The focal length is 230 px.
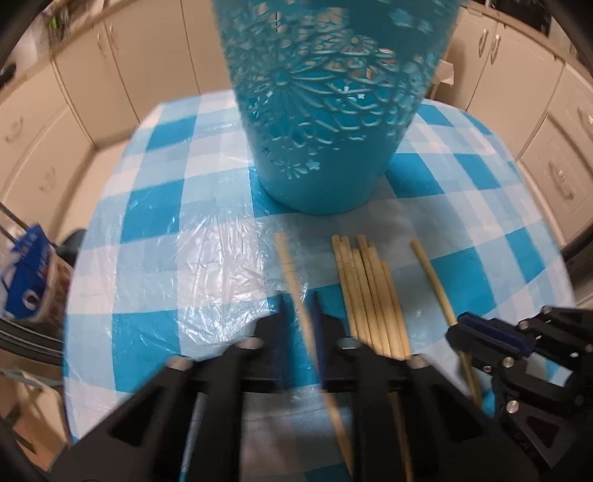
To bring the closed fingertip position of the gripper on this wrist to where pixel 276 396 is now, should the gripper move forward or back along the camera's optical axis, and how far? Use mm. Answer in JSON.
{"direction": "back", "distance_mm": 28}

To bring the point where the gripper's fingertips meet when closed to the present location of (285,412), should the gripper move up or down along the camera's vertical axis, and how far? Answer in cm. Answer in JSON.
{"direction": "down", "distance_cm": 5.8}

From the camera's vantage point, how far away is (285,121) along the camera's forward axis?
94 mm

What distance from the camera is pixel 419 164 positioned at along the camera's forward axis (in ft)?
0.631

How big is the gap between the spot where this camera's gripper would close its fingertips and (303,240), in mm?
40

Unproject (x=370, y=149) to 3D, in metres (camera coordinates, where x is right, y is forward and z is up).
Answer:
(0.038, 0.106, 0.047)

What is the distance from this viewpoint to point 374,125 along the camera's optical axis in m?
0.090

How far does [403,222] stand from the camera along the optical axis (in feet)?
0.521

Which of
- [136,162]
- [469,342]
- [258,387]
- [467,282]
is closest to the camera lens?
[258,387]

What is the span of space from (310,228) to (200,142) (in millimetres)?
146

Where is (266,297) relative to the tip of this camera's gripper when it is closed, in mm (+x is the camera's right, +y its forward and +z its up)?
(-17, 1, 2)

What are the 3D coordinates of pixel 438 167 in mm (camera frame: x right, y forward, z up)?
(147, 193, 76)

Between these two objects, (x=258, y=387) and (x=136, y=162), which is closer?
(x=258, y=387)

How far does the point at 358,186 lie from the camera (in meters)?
0.136

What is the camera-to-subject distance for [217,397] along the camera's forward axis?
0.051 meters

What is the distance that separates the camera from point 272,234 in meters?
0.151

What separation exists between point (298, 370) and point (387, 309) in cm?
6.3

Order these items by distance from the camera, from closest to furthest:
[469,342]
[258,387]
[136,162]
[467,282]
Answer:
[258,387]
[469,342]
[467,282]
[136,162]

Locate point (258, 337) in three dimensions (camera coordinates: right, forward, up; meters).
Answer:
(-0.014, 0.084, -0.038)

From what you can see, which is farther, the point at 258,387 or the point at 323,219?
the point at 323,219

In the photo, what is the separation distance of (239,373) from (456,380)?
0.138 meters

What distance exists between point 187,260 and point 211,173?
0.263 ft

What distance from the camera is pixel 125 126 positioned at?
86.0 centimetres

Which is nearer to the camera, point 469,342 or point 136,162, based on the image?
point 469,342

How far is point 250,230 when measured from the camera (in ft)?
0.501

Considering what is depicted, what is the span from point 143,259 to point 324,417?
156mm

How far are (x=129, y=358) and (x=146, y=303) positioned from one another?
41mm
